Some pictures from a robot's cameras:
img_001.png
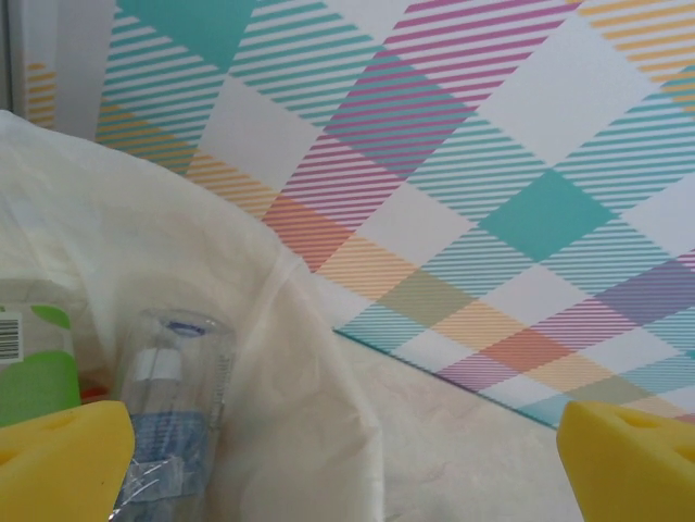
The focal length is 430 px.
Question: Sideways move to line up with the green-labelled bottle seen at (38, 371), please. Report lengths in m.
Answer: left by 0.147

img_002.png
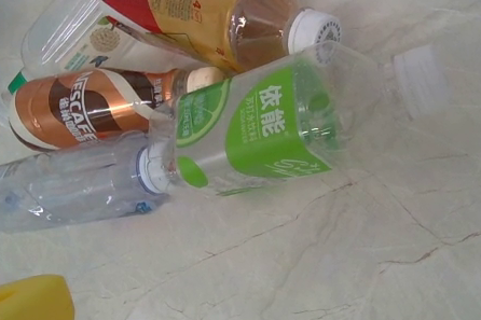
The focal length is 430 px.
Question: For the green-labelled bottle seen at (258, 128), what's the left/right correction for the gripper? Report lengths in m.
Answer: left by 0.010

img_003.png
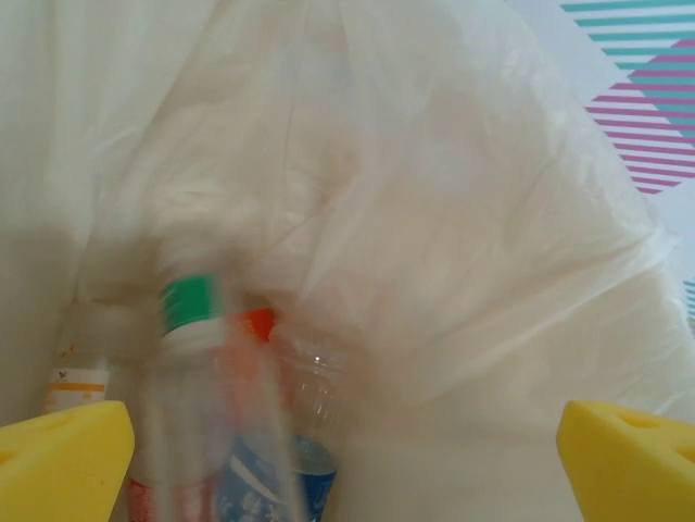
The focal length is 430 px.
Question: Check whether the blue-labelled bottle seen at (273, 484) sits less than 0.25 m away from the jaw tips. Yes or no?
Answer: Yes.

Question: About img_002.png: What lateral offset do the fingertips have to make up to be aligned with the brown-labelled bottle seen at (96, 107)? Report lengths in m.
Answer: left by 0.122

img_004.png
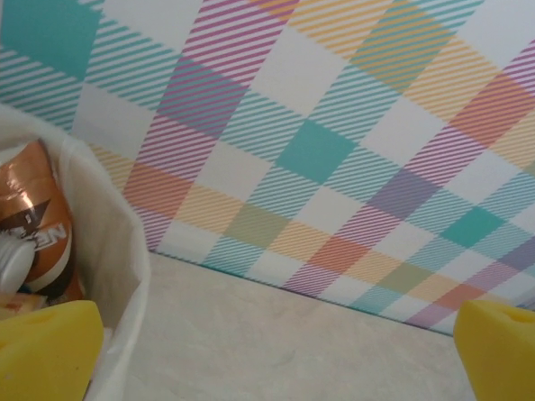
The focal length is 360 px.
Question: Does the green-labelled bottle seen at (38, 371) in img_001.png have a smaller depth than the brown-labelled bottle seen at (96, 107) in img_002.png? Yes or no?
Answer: Yes.

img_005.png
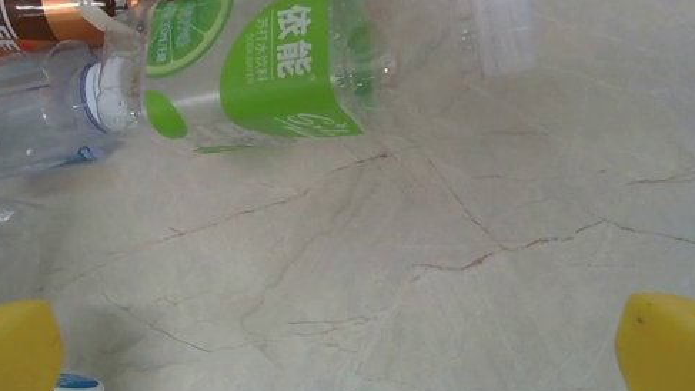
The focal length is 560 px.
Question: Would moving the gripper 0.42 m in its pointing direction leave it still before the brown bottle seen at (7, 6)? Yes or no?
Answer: No.

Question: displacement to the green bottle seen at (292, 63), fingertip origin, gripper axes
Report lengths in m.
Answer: left by 0.013; up by 0.006; forward by 0.107

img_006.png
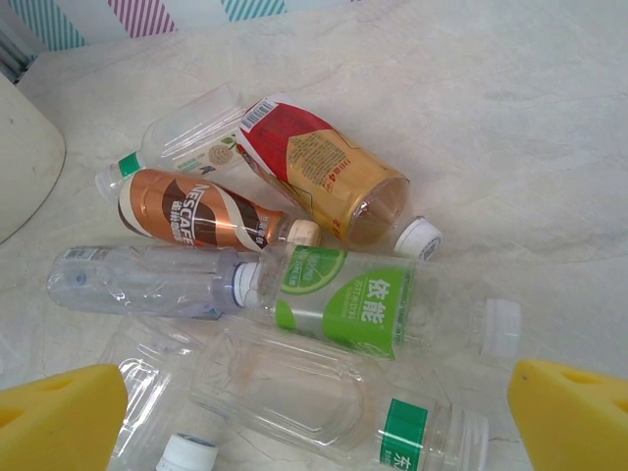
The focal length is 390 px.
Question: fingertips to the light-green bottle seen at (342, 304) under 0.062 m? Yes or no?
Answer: No.

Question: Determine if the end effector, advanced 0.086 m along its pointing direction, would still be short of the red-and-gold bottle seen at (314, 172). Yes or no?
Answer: Yes.

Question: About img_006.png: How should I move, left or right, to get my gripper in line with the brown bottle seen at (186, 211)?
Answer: left

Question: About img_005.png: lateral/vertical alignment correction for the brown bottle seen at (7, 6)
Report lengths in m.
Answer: left by 0.146; up by 0.006

